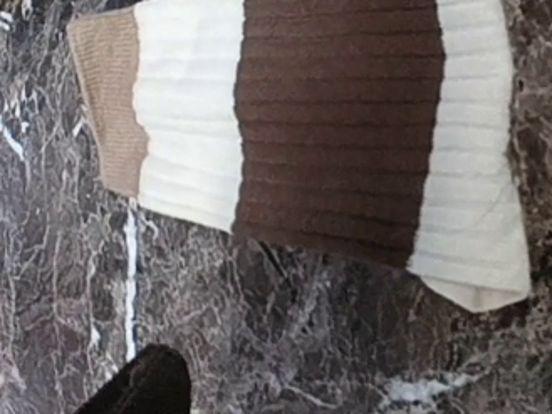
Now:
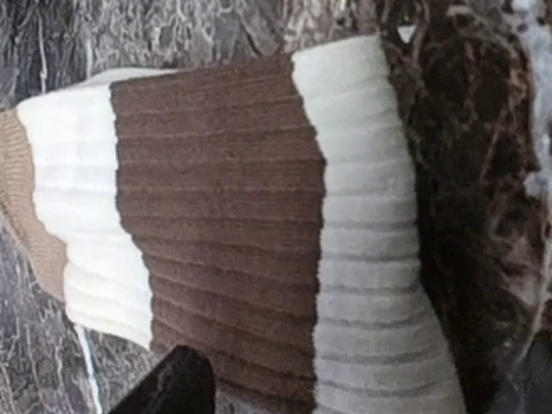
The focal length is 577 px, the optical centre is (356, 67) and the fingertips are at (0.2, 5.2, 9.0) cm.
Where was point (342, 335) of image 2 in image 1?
[447, 186]
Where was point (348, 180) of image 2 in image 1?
[463, 68]
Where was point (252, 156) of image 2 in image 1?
[381, 51]
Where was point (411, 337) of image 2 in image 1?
[499, 191]
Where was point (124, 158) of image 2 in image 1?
[249, 52]
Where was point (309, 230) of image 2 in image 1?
[426, 106]
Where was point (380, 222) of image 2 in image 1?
[485, 99]
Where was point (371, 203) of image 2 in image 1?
[480, 85]
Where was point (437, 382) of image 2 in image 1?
[512, 232]
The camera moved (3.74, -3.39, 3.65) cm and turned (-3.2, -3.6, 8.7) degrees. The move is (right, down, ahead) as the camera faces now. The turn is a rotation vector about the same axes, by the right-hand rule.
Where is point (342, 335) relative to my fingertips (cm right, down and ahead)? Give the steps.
Same point in image 1: (447, 186)
Lens distortion: too large to triangulate
Depth by eye ≈ 10.3 cm
Right of the camera ≈ -0.3 cm
Down from the camera ≈ 5.2 cm
From the fingertips = (right, down, depth) - fingertips = (-0.3, 5.2, 10.3) - (0.2, 5.2, 9.0) = (-0.5, 0.0, 1.3) cm
Would the fingertips close on that exact spot? maybe
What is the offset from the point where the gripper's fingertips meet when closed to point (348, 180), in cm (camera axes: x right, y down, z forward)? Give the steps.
Same point in image 1: (463, 68)
Lens distortion: small
Without the rotation = (463, 68) rotated by (3.2, 3.6, -8.7) degrees = (498, 16)
Parallax in y = 16 - 180 = -164 px
Pixels from centre = 16 - 67 = -51 px
Depth = (focal length * move down - pixels from centre * move ahead) / parallax = (577 * (-3.39) - (-51) * 3.65) / (-164) = (-1956.03 - (-186.15)) / (-164) = -1769.88 / (-164) = 10.8 cm
Right of the camera = (x - centre x) * depth / focal length = (348 - 356) * 10.8 / 577 = -0.1 cm
Down from the camera = (y - centre y) * depth / focal length = (180 - 67) * 10.8 / 577 = 2.1 cm
From the fingertips = (right, down, depth) - fingertips = (-0.1, 2.1, 10.8) - (0.2, 5.2, 9.0) = (-0.3, -3.1, 1.8) cm
Would the fingertips close on that exact spot? no
